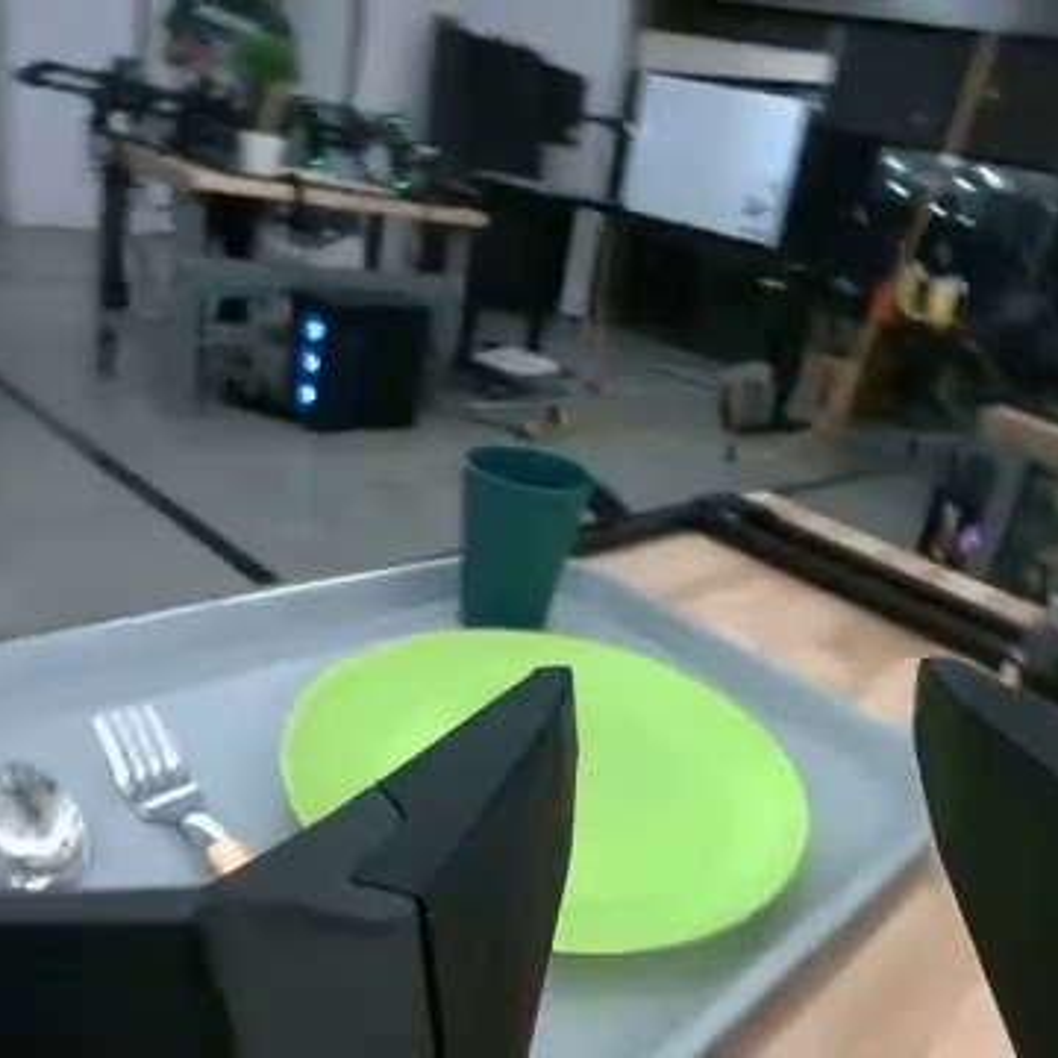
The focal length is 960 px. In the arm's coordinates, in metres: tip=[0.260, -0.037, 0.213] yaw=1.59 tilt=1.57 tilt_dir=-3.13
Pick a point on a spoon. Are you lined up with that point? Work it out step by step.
Spoon: at (30, 821)
Going straight down, the gripper lands: below the image
Offset right in the image ≈ -0.206 m
Offset up in the image ≈ 0.220 m
Image right, in the arm's axes = (cos(yaw), sin(yaw)) = (cos(1.59), sin(1.59)) = (-0.019, 1.000)
Image up, in the arm's axes = (-sin(yaw), cos(yaw)) = (-1.000, -0.019)
Move = offset right × image right + offset up × image up = -0.206 × (-0.019, 1.000) + 0.220 × (-1.000, -0.019) = (-0.216, -0.210) m
Goal = tip + move = (0.260, -0.037) + (-0.216, -0.210) = (0.044, -0.247) m
Length of the move = √((-0.216)² + (-0.210)²) = 0.301 m
Lined up (within 0.02 m)? 0.301 ≥ 0.02, so no
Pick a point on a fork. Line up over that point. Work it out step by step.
Fork: at (154, 780)
Going straight down, the gripper lands: below the image
Offset right in the image ≈ -0.180 m
Offset up in the image ≈ 0.269 m
Image right, in the arm's axes = (cos(yaw), sin(yaw)) = (cos(1.59), sin(1.59)) = (-0.019, 1.000)
Image up, in the arm's axes = (-sin(yaw), cos(yaw)) = (-1.000, -0.019)
Move = offset right × image right + offset up × image up = -0.180 × (-0.019, 1.000) + 0.269 × (-1.000, -0.019) = (-0.266, -0.185) m
Goal = tip + move = (0.260, -0.037) + (-0.266, -0.185) = (-0.006, -0.222) m
Length of the move = √((-0.266)² + (-0.185)²) = 0.324 m
Lined up to begin with (within 0.02 m)? 0.324 ≥ 0.02, so no
